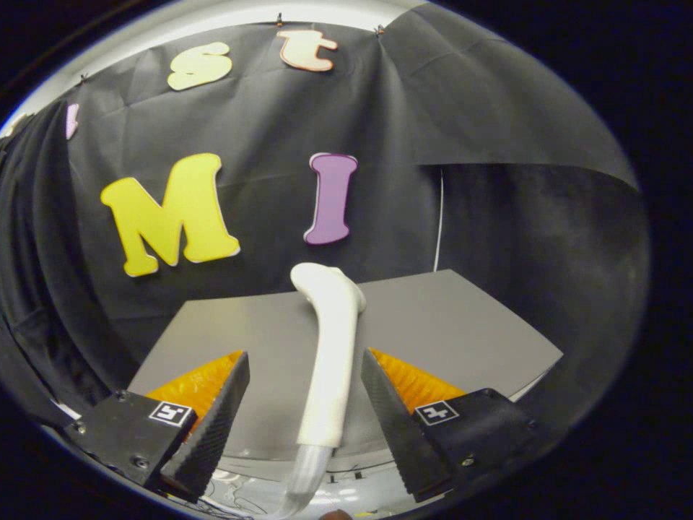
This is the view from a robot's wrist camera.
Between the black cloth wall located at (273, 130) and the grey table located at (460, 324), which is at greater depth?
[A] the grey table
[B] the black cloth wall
[B]
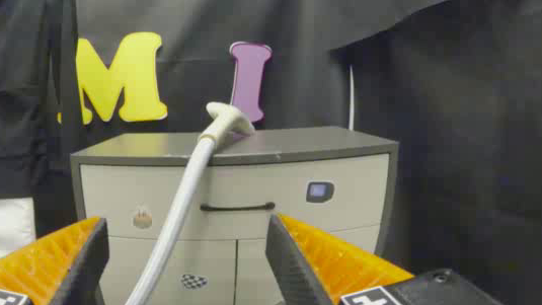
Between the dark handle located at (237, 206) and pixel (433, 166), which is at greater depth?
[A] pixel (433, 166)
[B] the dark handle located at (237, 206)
[A]
